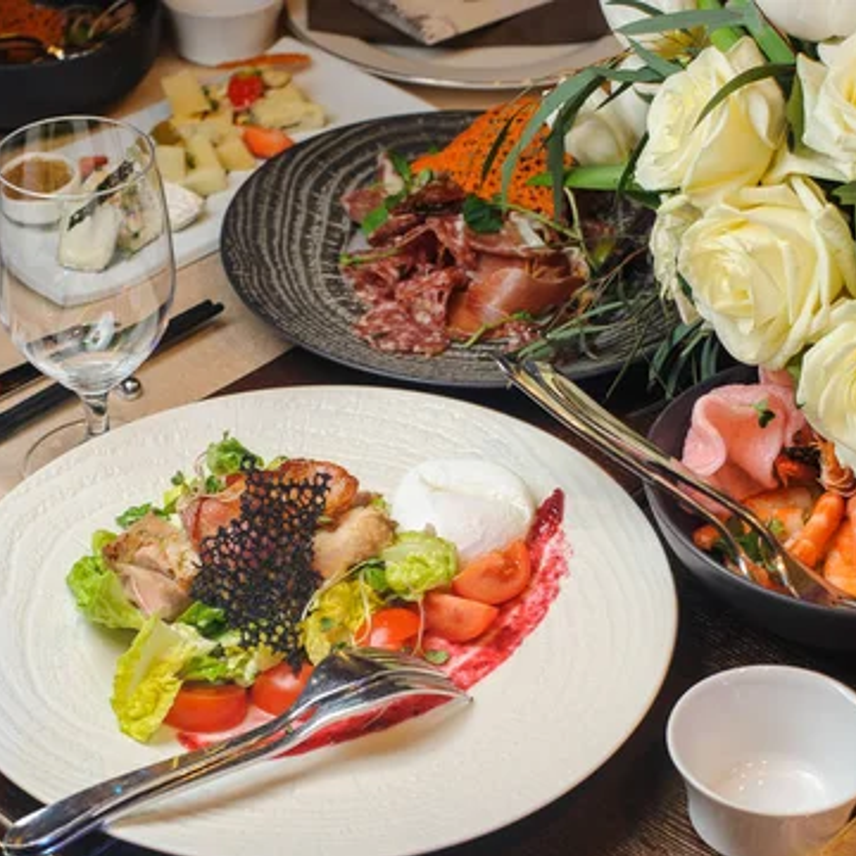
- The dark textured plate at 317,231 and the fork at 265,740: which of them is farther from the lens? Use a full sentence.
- Between the fork at 265,740 and the dark textured plate at 317,231, the one that lies farther from the camera is the dark textured plate.
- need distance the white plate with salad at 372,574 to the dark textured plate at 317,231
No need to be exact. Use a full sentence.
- The Euclidean distance from the white plate with salad at 372,574 to the dark textured plate at 317,231 measures 35 cm.
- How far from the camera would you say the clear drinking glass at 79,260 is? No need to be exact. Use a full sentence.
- Seen from the camera, the clear drinking glass at 79,260 lies at a depth of 109 cm.
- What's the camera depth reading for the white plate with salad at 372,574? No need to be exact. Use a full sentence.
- From where the picture was taken, the white plate with salad at 372,574 is about 104 cm away.
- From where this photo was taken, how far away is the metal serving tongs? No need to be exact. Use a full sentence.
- As far as I can tell, the metal serving tongs is 105 cm from the camera.
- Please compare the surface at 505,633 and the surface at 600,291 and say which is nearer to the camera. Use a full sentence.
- Between the surface at 505,633 and the surface at 600,291, the one more in the foreground is the surface at 505,633.
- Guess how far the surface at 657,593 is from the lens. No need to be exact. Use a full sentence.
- The distance between the lens and the surface at 657,593 is 104 cm.
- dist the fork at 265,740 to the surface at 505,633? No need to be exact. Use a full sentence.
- The segment joining the fork at 265,740 and the surface at 505,633 has a length of 13 cm.
